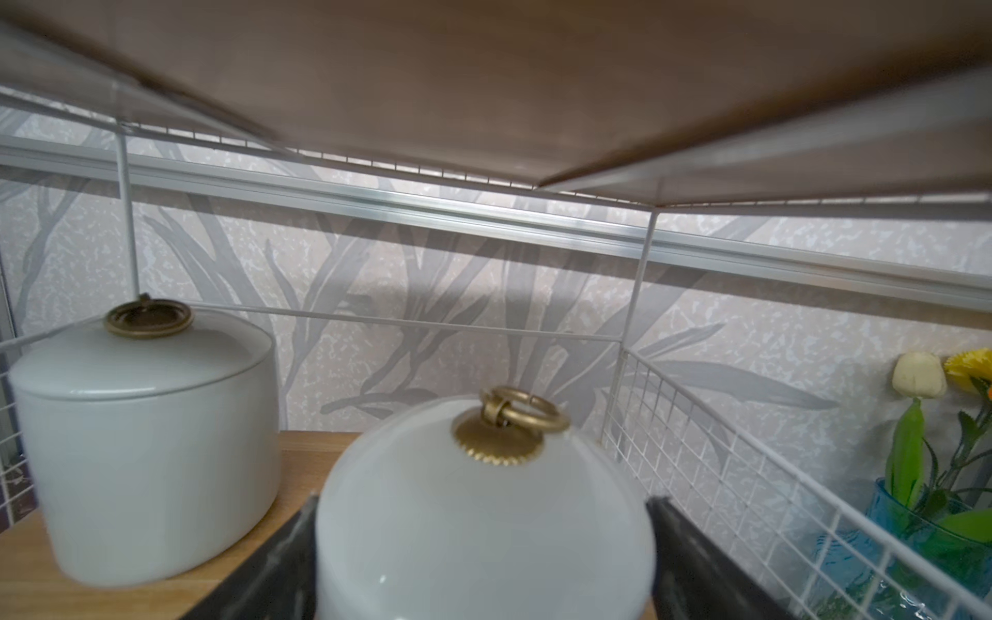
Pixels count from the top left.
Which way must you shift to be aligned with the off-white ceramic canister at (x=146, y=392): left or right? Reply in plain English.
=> Relative to the gripper, the off-white ceramic canister at (x=146, y=392) is on the left.
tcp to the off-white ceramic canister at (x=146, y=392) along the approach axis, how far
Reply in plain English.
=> Measured along the approach axis, the fingertips are short of the off-white ceramic canister at (x=146, y=392) by 2.7 cm.
